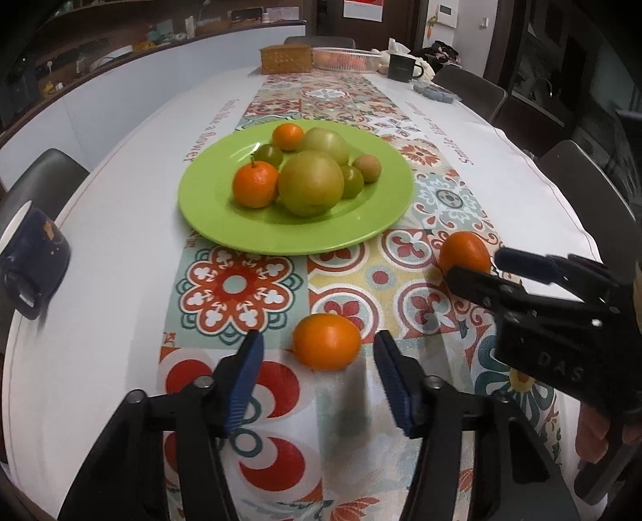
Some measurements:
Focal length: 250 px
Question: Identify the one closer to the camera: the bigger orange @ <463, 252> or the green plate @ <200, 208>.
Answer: the bigger orange

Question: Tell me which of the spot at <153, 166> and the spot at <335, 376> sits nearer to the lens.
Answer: the spot at <335, 376>

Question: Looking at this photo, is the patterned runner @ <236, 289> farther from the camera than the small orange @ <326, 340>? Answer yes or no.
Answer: yes

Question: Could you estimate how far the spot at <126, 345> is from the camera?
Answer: 12.9 cm

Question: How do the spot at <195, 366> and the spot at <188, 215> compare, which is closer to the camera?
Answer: the spot at <195, 366>

